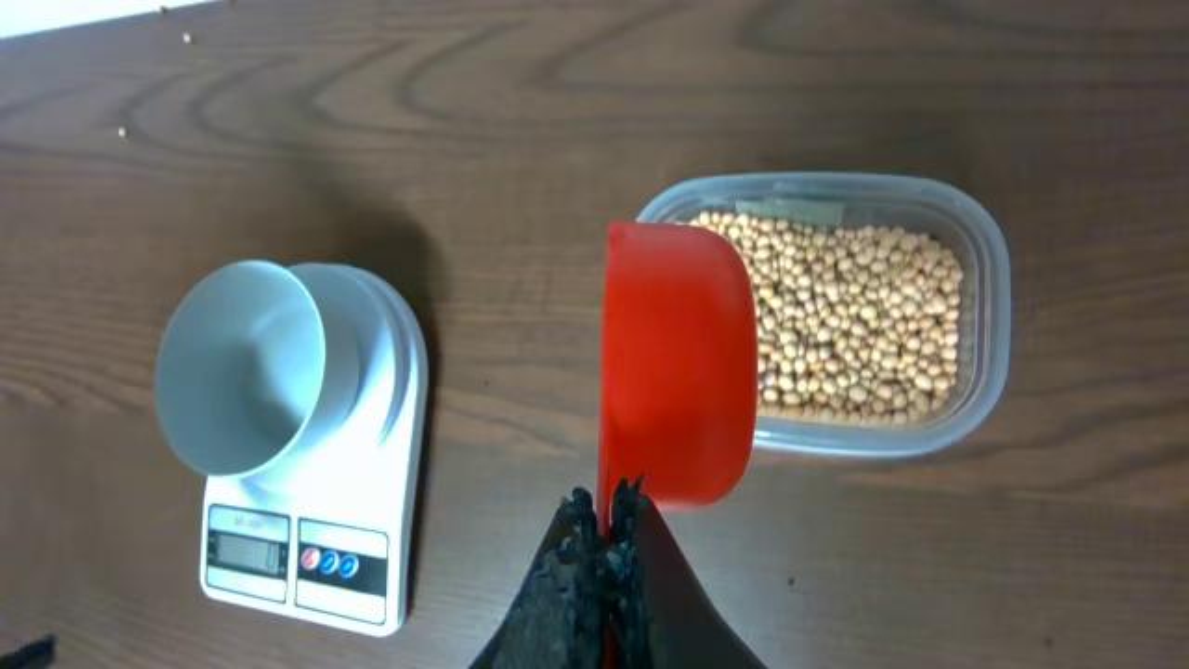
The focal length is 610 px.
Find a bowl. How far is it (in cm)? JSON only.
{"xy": [820, 197], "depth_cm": 26.9}
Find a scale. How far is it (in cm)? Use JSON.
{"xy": [307, 523], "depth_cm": 37.1}
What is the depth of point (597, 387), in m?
0.353
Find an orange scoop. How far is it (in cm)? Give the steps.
Location: (679, 309)
Opposite edges: (603, 375), (755, 380)
Apparent size = sqrt((755 - 603)^2 + (380 - 375)^2) = 152 px
Physical size: about 2.9 cm
Depth = focal length * physical size / apparent size = 610 * 2.9 / 152 = 11.6 cm
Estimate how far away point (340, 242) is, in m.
0.426
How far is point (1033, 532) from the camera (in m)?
0.280
